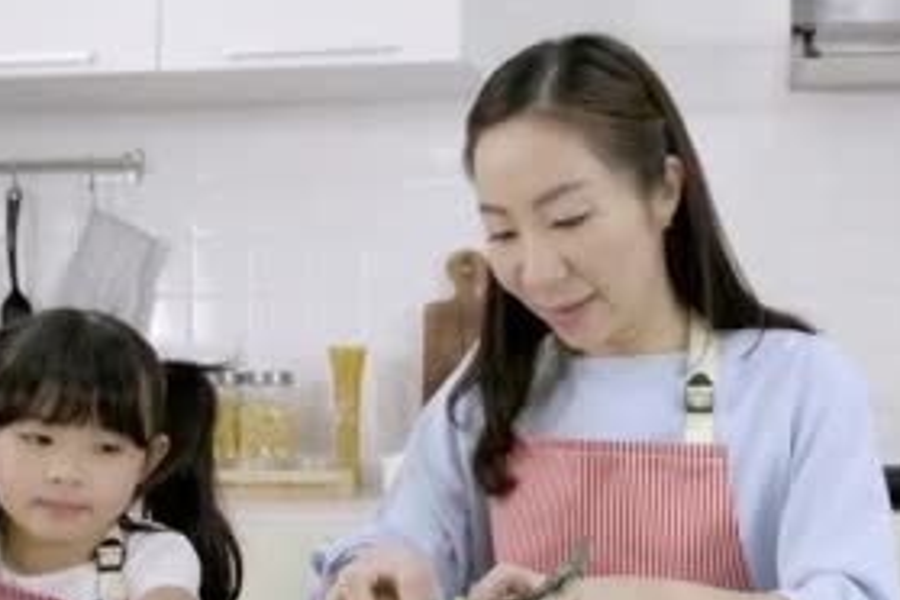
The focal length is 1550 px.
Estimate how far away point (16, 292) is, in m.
3.10
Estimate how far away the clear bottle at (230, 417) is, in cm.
289.3
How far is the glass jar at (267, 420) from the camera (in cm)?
286.5
